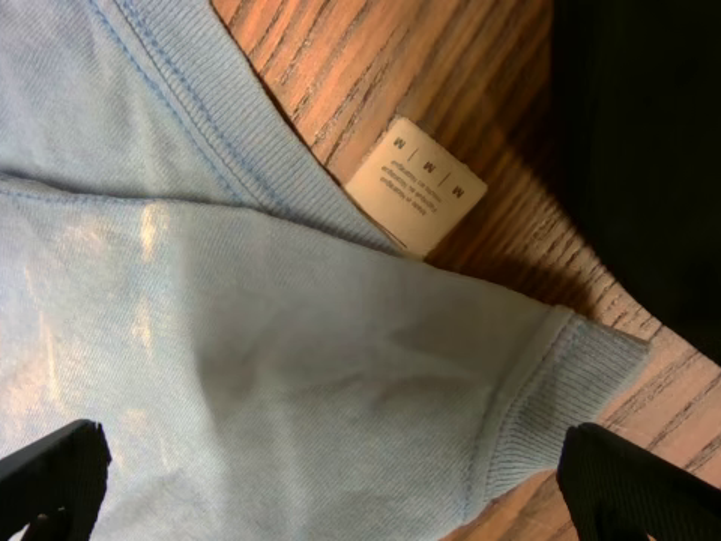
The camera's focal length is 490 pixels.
Now find how far the spot at (226,504) is from the collar at pixel (203,134).
[1] 2.2 inches
[2] 4.4 inches
[3] 1.1 inches
[4] 8.8 inches
=> [2] 4.4 inches
nearer the camera? the spot at (193,401) or the collar at pixel (203,134)
[1] the spot at (193,401)
[2] the collar at pixel (203,134)
=> [2] the collar at pixel (203,134)
ok so the spot at (389,95) and the spot at (383,401), which one is further away from the camera in this shot
[1] the spot at (389,95)
[2] the spot at (383,401)
=> [2] the spot at (383,401)
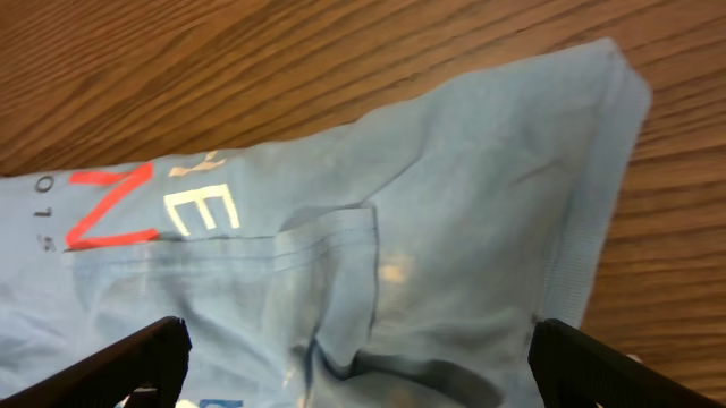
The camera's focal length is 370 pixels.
Now find how far the T-shirt at pixel (454,227) is from the spot at (313,204).
[1] 4.6 inches
[2] 2.3 inches
=> [2] 2.3 inches
nearer the camera? the spot at (81,195) or the T-shirt at pixel (454,227)
[1] the spot at (81,195)
[2] the T-shirt at pixel (454,227)
=> [2] the T-shirt at pixel (454,227)
ok so the spot at (507,196) and the spot at (110,18), which one is further away from the camera in this shot
[1] the spot at (110,18)
[2] the spot at (507,196)
=> [1] the spot at (110,18)
